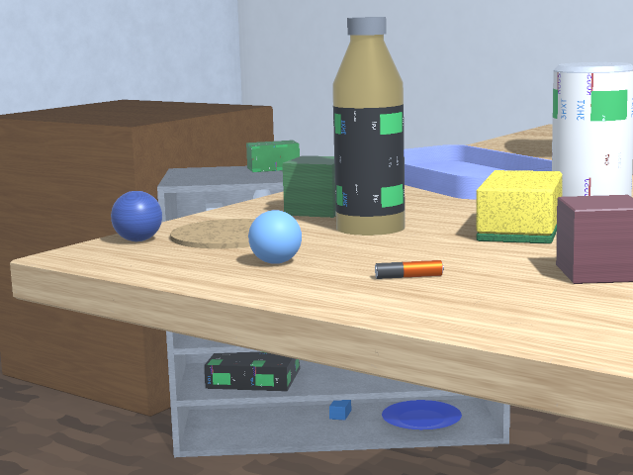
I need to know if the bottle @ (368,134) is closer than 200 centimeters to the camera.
Yes

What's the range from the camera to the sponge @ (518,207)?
80.7 centimeters, roughly.

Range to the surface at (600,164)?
88.8 centimeters.

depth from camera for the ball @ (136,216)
The ball @ (136,216) sits about 83.5 centimeters away.

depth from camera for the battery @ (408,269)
Approximately 71.7 centimeters.

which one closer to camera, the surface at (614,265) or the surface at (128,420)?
The surface at (614,265).

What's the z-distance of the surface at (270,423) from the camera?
The depth is 286.5 centimeters.

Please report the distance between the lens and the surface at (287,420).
Close to 288.2 centimeters.

